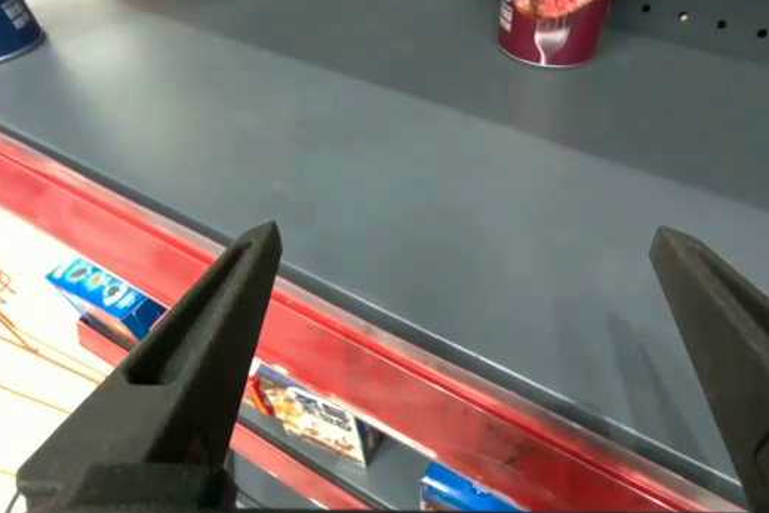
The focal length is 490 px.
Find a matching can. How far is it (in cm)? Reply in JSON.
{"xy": [557, 22], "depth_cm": 32.6}
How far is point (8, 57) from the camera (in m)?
0.325
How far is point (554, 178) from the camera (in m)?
0.257
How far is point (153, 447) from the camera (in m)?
0.066
